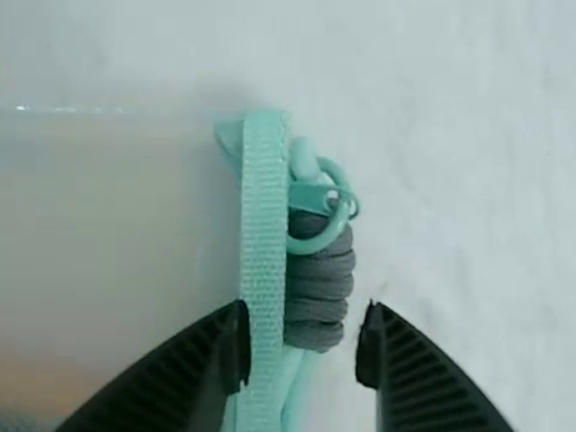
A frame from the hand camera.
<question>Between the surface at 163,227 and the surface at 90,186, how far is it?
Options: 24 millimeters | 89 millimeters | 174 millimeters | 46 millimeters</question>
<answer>24 millimeters</answer>
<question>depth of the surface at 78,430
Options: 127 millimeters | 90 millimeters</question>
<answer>90 millimeters</answer>
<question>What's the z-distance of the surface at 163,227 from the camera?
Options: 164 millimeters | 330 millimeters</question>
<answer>164 millimeters</answer>
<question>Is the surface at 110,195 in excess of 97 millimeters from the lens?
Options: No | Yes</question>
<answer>Yes</answer>
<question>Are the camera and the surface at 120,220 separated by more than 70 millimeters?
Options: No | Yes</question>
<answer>Yes</answer>
